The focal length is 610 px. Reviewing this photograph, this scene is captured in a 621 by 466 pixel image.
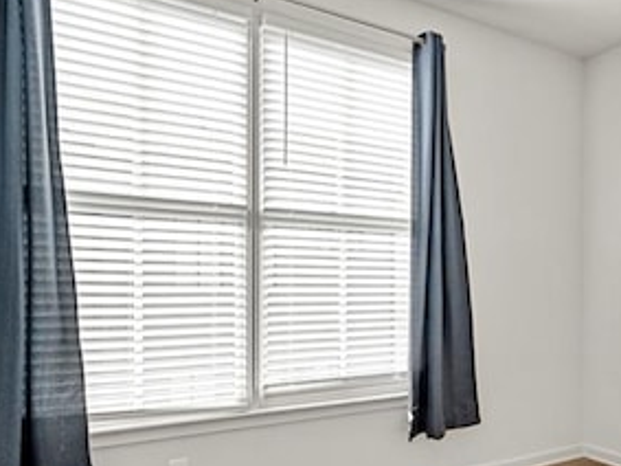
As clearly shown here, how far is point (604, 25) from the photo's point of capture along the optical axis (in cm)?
345

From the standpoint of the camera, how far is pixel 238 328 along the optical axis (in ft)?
9.35

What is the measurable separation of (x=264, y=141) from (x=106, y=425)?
4.50 feet

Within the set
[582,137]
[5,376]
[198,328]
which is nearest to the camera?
[5,376]

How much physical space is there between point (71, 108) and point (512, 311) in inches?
97.6

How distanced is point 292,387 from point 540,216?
192 centimetres

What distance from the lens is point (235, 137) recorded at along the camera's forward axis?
290 cm

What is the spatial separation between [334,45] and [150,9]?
0.83 metres

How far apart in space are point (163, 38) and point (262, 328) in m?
1.29

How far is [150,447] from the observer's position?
8.74ft

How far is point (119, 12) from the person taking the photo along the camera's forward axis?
9.09 feet

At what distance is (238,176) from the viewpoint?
289cm

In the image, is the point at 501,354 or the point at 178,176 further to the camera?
the point at 501,354

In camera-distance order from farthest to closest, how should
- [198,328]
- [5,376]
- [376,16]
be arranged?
1. [376,16]
2. [198,328]
3. [5,376]

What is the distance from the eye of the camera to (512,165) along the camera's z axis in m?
3.63

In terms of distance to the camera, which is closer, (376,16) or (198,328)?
(198,328)

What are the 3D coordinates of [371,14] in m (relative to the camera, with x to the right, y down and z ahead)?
(0.34, -1.10, 3.26)

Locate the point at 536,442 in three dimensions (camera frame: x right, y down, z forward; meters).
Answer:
(1.42, 1.32, 3.56)

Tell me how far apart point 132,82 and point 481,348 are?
222cm

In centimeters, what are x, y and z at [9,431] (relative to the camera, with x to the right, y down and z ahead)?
(-100, 70, 232)

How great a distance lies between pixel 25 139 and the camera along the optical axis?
2.48m

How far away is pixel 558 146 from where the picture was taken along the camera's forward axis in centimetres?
380
